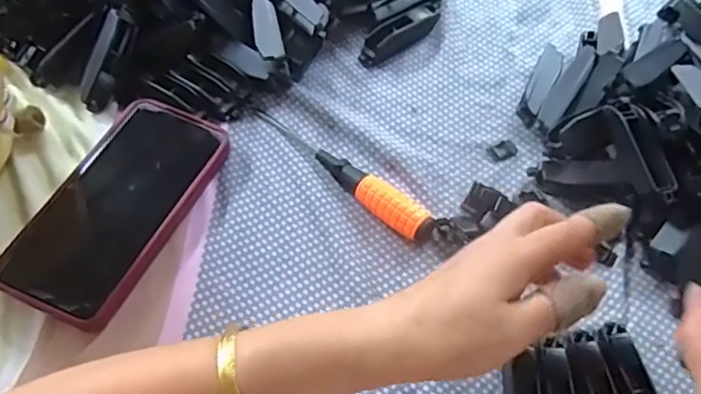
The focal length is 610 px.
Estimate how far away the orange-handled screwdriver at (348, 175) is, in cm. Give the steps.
Edge pixels: (257, 111), (429, 237)
Physical size across the view ≈ 14.2 cm
Size in the image = √((429 − 257)² + (237 − 111)²) = 213 px
Depth = focal length × physical size ÷ size in the image = 610 × 14.2 ÷ 213 = 40.7 cm
